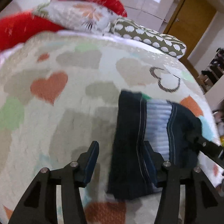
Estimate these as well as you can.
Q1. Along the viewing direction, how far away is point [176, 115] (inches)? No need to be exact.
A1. 5

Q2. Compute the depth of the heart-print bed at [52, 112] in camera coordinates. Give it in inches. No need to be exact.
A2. 6

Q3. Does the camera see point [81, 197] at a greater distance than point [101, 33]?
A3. Nope

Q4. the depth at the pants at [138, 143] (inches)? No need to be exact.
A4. 5

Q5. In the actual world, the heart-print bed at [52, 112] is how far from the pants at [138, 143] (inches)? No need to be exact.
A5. 6

